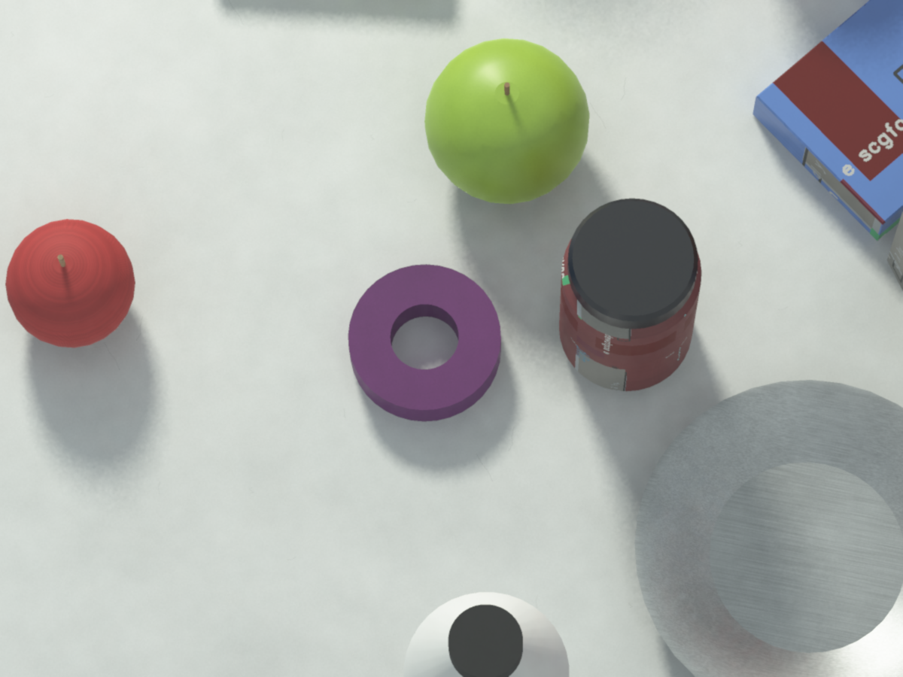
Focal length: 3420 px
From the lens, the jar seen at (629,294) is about 151 cm away.
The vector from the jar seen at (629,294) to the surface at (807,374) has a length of 14 cm.
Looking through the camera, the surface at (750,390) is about 158 cm away.
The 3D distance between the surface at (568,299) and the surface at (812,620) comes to 19 cm.
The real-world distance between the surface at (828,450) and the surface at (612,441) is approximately 10 cm.
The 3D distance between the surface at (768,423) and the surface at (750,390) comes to 2 cm.
